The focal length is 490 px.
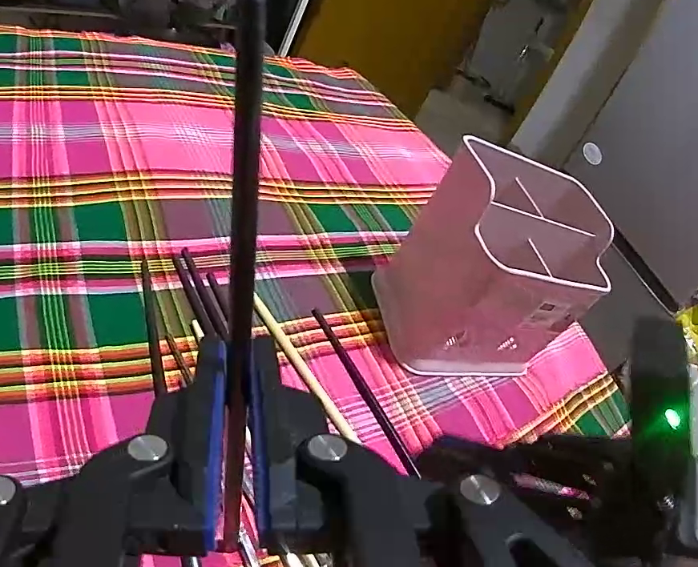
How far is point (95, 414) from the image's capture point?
22.3 centimetres

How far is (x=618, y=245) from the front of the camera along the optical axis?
3.685 feet

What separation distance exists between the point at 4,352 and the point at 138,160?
195 millimetres

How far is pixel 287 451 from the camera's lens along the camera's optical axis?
0.083m

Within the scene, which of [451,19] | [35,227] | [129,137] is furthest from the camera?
[451,19]

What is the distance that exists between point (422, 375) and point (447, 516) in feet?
0.939

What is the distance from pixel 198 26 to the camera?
4.447ft

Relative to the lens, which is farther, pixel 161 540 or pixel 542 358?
pixel 542 358

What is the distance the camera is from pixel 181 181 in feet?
1.168

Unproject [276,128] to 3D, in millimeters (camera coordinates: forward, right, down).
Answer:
(493, -73, -161)

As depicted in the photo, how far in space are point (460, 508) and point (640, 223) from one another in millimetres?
1237

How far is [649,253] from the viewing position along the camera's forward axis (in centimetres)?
106.2

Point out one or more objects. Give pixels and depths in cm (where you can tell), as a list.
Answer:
- chopstick [245,186]
- pink holder [498,266]: 28.6 cm

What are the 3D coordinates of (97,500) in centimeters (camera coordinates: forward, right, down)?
(6.3, -3.6, 3.4)

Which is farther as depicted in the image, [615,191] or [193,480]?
[615,191]

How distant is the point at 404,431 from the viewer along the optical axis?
0.313m

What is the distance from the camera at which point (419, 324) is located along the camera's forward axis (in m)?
0.341

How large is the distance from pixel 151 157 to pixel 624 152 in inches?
44.66
